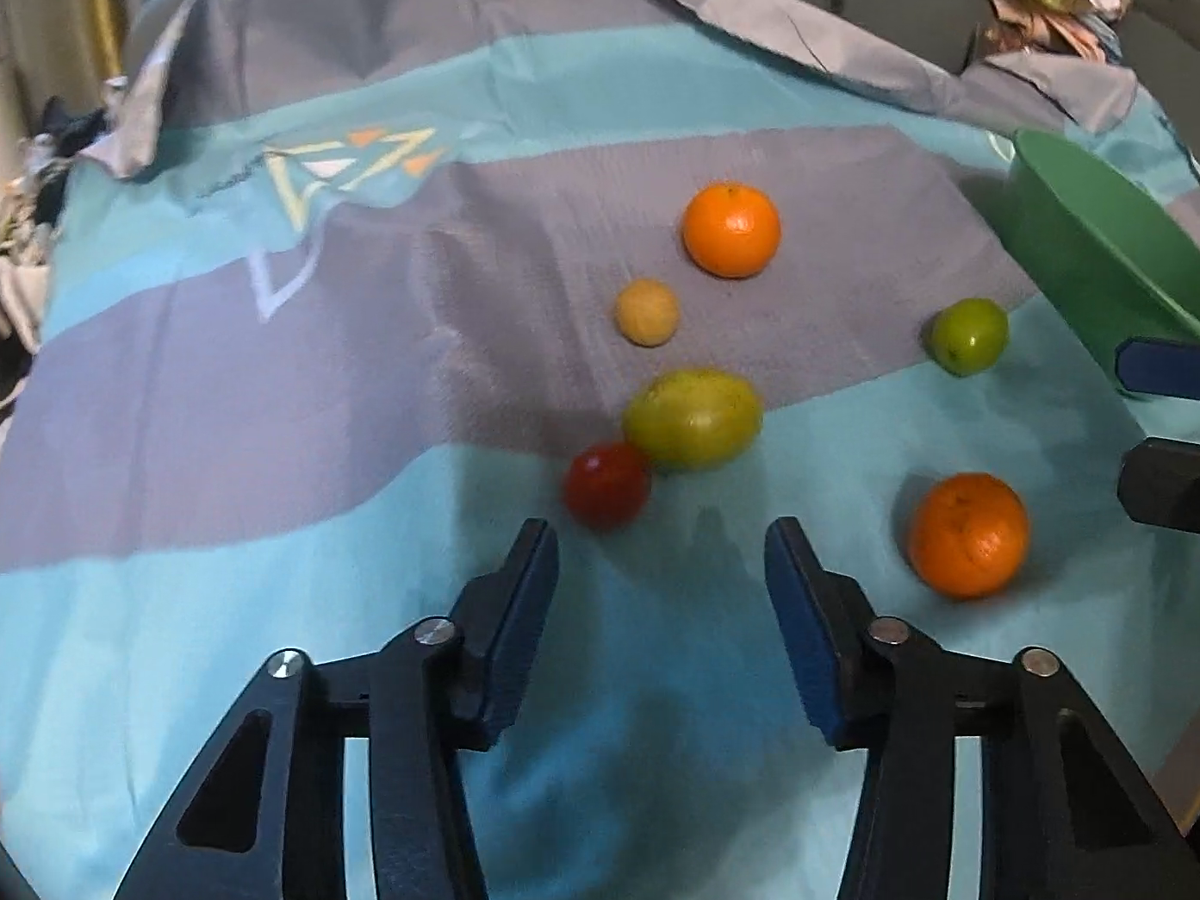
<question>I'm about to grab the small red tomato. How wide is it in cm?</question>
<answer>2.7 cm</answer>
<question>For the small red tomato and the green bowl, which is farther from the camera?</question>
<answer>the green bowl</answer>
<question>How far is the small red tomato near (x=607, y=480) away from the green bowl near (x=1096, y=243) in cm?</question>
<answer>24.7 cm</answer>
